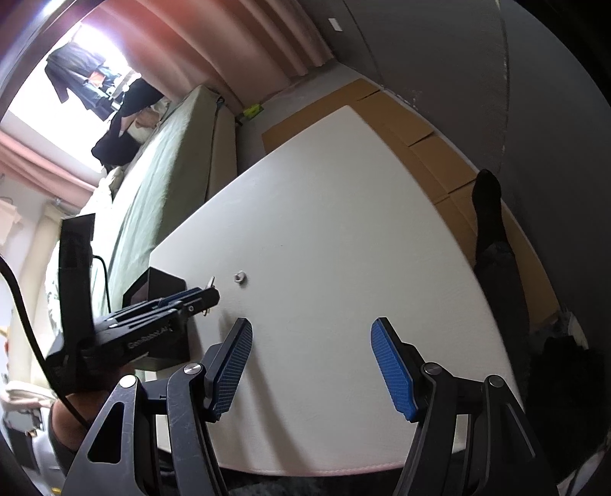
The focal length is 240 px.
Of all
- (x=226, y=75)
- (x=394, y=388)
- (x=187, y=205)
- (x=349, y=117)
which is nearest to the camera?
(x=394, y=388)

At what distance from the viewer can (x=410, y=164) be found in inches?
25.98

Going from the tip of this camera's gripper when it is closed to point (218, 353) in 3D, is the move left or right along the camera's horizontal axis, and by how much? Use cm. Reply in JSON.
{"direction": "left", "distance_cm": 3.4}

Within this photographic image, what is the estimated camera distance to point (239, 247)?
0.822 feet

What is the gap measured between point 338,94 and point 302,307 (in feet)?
4.063

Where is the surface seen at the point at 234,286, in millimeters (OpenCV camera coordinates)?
(-77, 25, 233)

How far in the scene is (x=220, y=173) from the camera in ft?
2.638

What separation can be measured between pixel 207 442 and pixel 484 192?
60.0 centimetres

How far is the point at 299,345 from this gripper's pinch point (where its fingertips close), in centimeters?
5.3

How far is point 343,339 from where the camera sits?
0.159 metres

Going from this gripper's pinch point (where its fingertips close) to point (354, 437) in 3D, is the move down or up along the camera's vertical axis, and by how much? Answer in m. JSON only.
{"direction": "down", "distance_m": 0.083}

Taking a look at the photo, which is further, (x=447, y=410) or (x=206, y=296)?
(x=206, y=296)

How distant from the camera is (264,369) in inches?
7.15

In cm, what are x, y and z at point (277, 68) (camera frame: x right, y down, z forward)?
(-19.3, -119.9, 107.5)

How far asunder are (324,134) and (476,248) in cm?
45.5

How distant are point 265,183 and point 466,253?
50.7 centimetres

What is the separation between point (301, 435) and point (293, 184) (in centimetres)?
23.7

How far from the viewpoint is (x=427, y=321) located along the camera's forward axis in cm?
13.3

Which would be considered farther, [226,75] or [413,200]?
[226,75]

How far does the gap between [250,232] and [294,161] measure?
0.097 meters

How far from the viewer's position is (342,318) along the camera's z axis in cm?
16.5

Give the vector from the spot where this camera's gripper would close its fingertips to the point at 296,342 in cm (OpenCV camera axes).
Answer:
(-1.1, 2.6, 4.8)

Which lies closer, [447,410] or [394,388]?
[447,410]

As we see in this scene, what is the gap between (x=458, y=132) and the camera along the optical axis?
531 mm

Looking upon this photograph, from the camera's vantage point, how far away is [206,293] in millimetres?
197

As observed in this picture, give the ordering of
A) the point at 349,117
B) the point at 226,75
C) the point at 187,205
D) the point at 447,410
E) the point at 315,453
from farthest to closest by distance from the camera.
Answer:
the point at 226,75
the point at 187,205
the point at 349,117
the point at 315,453
the point at 447,410

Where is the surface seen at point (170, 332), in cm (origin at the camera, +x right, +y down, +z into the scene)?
(-9.3, 4.7, 13.3)
